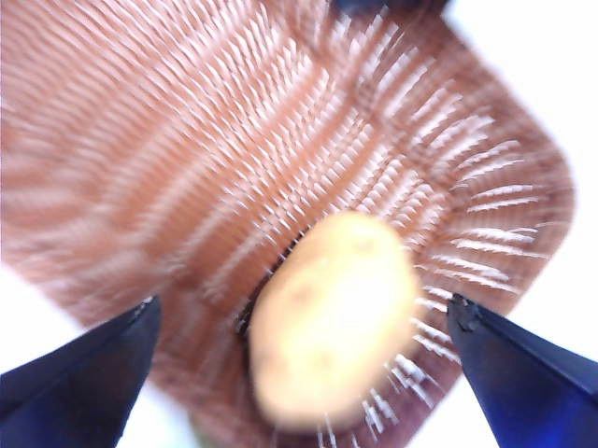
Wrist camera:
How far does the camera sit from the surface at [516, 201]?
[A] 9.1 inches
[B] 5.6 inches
[A]
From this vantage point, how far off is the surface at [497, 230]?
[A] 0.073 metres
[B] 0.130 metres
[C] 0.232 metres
[C]
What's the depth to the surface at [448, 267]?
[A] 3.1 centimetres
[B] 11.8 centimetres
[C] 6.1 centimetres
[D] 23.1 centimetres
[D]
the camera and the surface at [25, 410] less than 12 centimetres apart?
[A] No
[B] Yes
[B]
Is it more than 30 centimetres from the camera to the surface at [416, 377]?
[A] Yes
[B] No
[B]
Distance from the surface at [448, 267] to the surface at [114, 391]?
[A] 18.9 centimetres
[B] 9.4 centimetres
[A]
